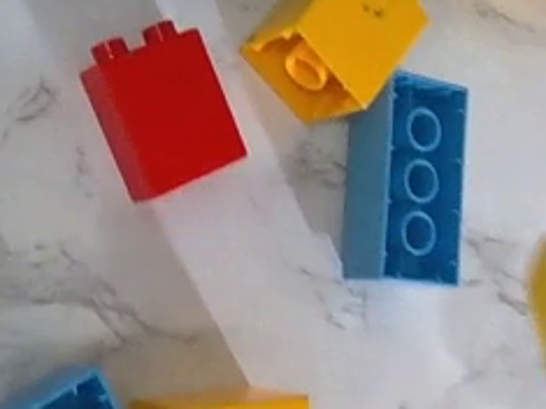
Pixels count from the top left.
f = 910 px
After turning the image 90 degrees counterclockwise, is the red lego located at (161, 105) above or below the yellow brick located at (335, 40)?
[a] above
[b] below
[b] below

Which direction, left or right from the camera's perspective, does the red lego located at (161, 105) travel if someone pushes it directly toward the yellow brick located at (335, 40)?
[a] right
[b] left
[a] right

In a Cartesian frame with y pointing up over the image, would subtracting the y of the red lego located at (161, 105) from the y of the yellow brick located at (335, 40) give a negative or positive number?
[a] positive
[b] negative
[a] positive

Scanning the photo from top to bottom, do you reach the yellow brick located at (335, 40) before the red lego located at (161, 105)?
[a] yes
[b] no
[a] yes

